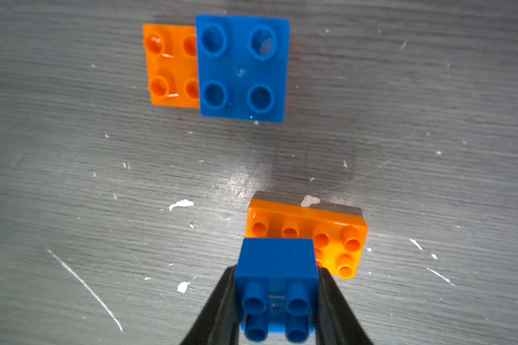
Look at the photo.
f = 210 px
does the gripper need to shift left to line up with the orange brick at (337, 231) -> No
If I wanted my jaws lined up with the free blue brick at (242, 45), how far would I slide sideways, in millimeters? -> 15 millimetres to the left
Seen from my wrist camera, is the free blue brick at (242, 45) above or below my line, and how far, in millimeters? -> 87 millimetres up
Would the hand remain short of the orange brick at (337, 231) following a 50 millimetres forward move along its axis? -> No
